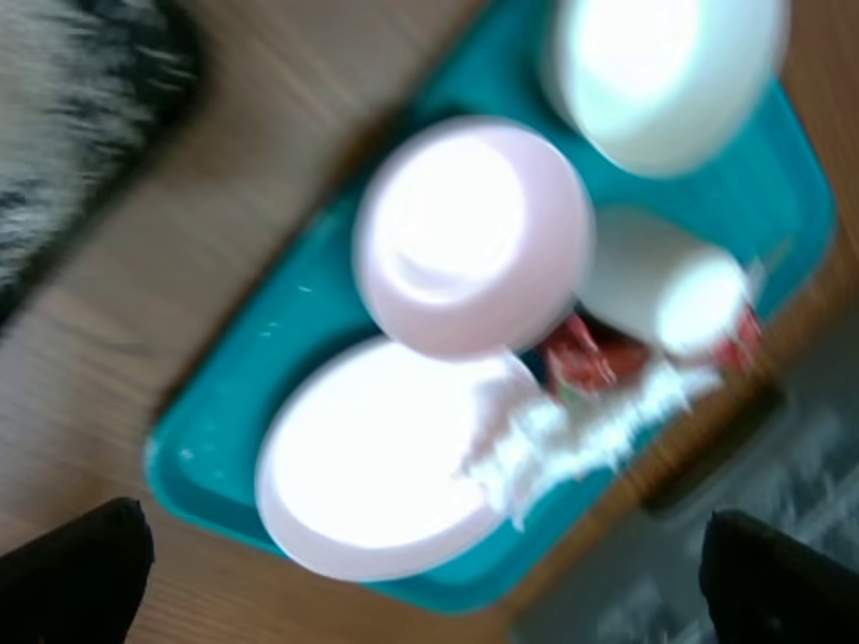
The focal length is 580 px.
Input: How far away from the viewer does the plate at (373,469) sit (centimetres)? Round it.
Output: 38 cm
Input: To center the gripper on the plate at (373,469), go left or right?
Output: left
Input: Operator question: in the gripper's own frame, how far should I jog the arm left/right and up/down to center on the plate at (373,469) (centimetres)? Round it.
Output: left: 4 cm, down: 18 cm
